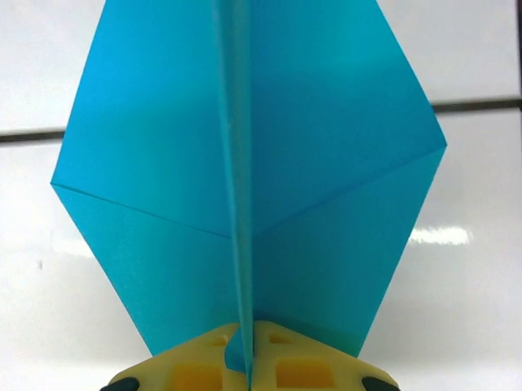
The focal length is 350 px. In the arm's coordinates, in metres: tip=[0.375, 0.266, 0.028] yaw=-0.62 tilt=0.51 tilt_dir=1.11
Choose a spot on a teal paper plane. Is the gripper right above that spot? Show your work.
Teal paper plane: at (250, 175)
Spot straight below the gripper: (253, 324)
Gap right in the picture ≈ 0.001 m
Gap up in the picture ≈ 0.045 m
Picture right, in the arm's axes = (cos(yaw), sin(yaw)) = (cos(-0.62), sin(-0.62)) = (0.814, -0.581)
Picture up, in the arm's axes = (-sin(yaw), cos(yaw)) = (0.581, 0.814)
Move = gap right × picture right + gap up × picture up = 0.001 × (0.814, -0.581) + 0.045 × (0.581, 0.814) = (0.027, 0.036) m
Target = tip + move = (0.375, 0.266) + (0.027, 0.036) = (0.402, 0.302) m
Distance to move = √(0.027² + 0.036²) = 0.045 m
Lined up (within 0.02 m)? 0.045 ≥ 0.02, so no
